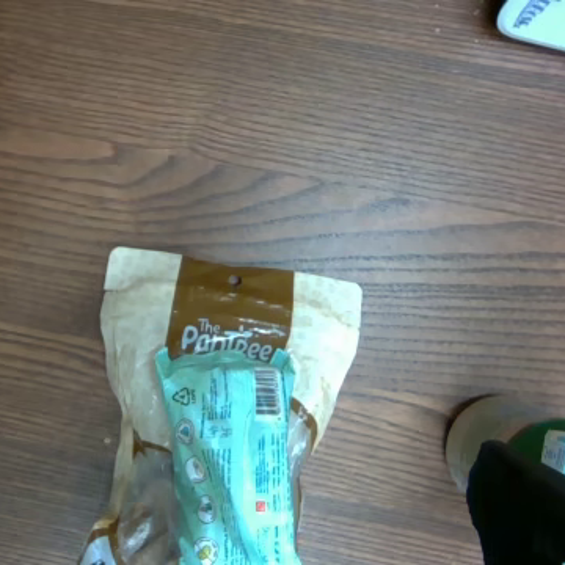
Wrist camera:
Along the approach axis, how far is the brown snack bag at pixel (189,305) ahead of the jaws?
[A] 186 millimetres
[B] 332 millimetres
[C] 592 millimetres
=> [A] 186 millimetres
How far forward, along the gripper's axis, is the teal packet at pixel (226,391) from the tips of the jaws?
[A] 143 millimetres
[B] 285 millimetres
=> [A] 143 millimetres
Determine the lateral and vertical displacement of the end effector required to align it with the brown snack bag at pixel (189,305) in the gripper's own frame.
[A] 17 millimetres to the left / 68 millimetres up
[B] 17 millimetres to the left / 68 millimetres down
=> [B] 17 millimetres to the left / 68 millimetres down
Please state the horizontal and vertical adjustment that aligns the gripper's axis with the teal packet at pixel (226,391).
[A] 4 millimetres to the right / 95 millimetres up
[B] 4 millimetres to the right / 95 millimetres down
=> [B] 4 millimetres to the right / 95 millimetres down
